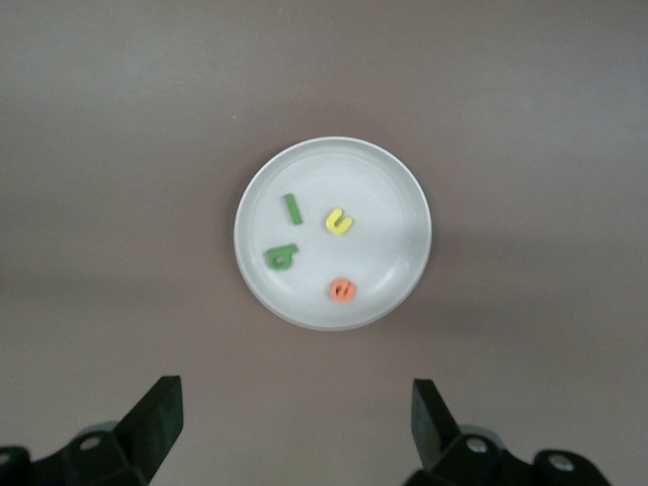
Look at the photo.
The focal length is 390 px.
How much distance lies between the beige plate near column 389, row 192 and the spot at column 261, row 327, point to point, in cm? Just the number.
20.5
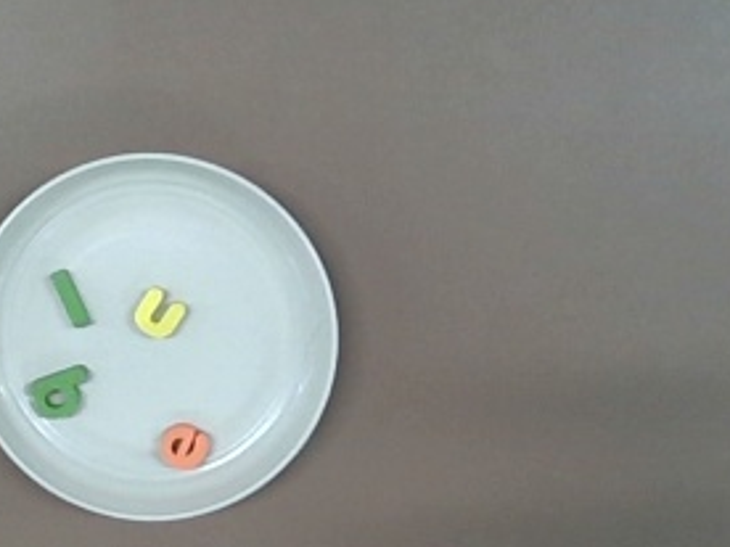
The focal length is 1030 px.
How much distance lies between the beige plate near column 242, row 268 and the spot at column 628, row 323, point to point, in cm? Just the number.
21.8
